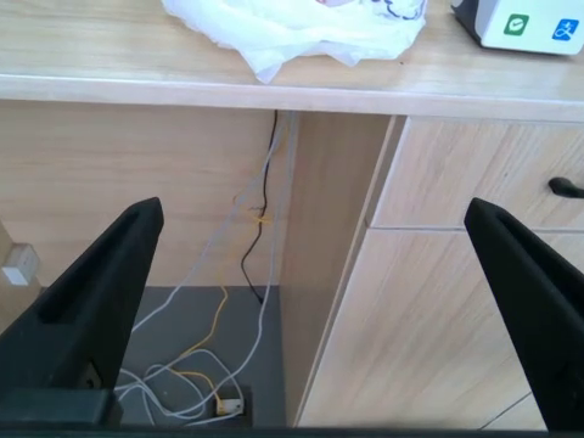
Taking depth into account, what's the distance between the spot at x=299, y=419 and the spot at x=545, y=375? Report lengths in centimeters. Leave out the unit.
80.7
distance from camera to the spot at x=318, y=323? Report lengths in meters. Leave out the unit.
0.627
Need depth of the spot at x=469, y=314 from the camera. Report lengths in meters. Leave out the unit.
0.562
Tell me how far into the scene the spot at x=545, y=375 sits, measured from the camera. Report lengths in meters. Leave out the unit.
0.092
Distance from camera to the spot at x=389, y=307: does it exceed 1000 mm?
no
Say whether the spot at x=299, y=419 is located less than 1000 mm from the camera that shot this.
yes
